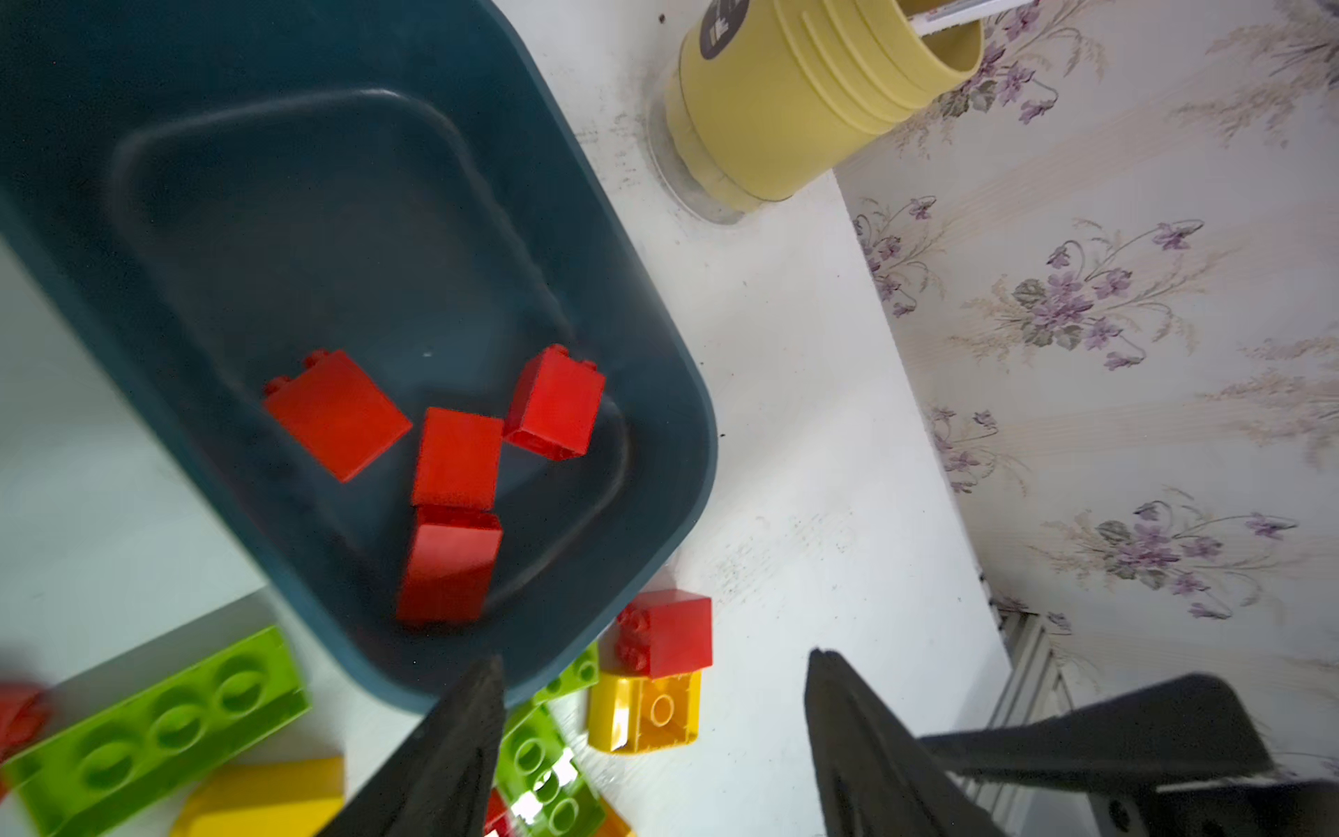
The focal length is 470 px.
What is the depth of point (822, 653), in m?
0.092
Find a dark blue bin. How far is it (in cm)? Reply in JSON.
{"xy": [326, 217], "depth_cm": 20.0}
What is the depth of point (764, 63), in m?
0.228
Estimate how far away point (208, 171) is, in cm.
18.0
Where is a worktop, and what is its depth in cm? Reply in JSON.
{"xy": [797, 434], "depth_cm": 35.0}
